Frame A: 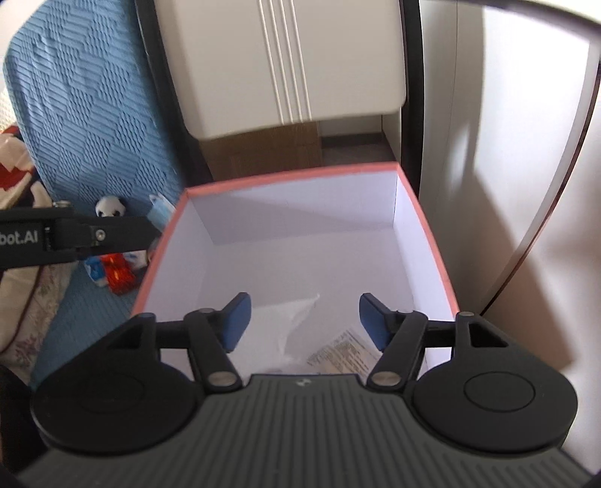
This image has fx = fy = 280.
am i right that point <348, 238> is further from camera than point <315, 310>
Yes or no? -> Yes.
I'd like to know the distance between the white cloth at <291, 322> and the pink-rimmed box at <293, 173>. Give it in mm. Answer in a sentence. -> The distance separating the white cloth at <291, 322> and the pink-rimmed box at <293, 173> is roughly 182 mm.
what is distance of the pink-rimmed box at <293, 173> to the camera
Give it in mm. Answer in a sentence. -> Seen from the camera, the pink-rimmed box at <293, 173> lies at a depth of 338 mm.
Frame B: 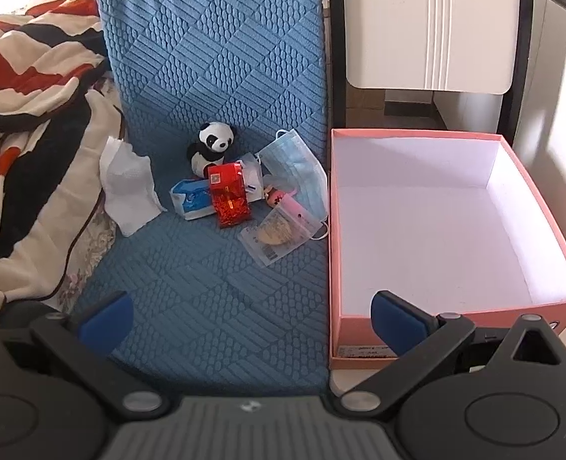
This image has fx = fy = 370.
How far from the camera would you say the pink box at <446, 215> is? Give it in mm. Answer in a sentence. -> The estimated depth of the pink box at <446, 215> from the camera is 571 mm.
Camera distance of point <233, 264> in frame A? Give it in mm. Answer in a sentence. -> Point <233, 264> in frame A sits 391 mm from the camera.
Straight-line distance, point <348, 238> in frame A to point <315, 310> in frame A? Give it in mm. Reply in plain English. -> Straight-line distance, point <348, 238> in frame A to point <315, 310> in frame A: 119 mm.
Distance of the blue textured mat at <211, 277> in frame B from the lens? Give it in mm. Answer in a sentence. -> Judging by eye, the blue textured mat at <211, 277> in frame B is 536 mm from the camera.
